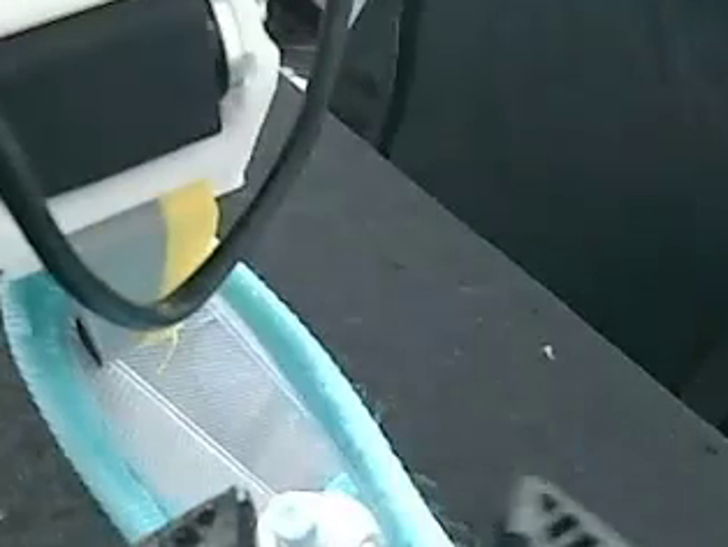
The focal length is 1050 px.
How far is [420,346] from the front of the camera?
0.46 meters

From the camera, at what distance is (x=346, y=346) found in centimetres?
44.2

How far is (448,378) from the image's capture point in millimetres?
448

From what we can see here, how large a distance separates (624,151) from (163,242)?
61.0cm

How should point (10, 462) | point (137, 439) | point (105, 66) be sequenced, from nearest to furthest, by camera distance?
point (105, 66), point (137, 439), point (10, 462)

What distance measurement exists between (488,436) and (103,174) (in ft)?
1.00

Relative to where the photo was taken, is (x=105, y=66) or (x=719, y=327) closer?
(x=105, y=66)

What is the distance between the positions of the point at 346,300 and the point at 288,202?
0.07 m

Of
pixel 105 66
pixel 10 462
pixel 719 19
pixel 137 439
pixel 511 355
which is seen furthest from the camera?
pixel 719 19

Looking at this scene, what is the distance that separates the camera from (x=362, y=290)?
1.571 feet

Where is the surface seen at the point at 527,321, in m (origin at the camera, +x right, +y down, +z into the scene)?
(0.079, 0.023, 0.507)

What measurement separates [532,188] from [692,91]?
0.457 ft

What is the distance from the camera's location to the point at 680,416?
0.49 meters

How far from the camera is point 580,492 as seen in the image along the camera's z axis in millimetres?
416

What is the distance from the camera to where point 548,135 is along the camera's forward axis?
0.76 metres

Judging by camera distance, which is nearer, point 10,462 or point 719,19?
point 10,462

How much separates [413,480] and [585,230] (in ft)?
1.37

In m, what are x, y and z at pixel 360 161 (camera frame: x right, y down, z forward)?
(-0.002, -0.062, 0.583)

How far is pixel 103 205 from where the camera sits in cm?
14.5

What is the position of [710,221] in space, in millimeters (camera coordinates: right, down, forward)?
(231, -34, 709)

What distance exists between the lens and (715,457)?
0.47 meters

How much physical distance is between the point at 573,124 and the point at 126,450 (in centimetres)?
60.7

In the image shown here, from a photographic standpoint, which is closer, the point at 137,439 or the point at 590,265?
the point at 137,439
